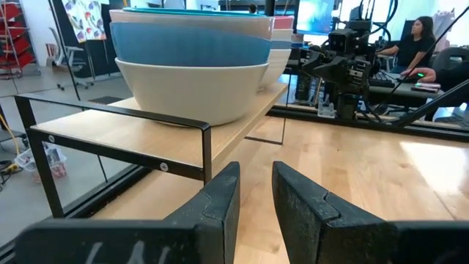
Operator: Could you tell me how long the light blue bowl at pixel (x=150, y=44) is in the real world? In millimeters, please. Format: JSON
Robot: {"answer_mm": 147}
Operator: Please work out how wide the light blue bowl at pixel (x=150, y=44) is. In millimeters, please. Format: JSON
Robot: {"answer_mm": 30}
Operator: distance from the white bowl at pixel (x=202, y=94) to the pink bowl at pixel (x=283, y=21)? In millimeters, please. Format: JSON
Robot: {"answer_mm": 247}
Operator: Which of the white bowl at pixel (x=202, y=94) and the pink bowl at pixel (x=283, y=21) is at the front, depth-wise? Format: JSON
Robot: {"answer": "white bowl"}
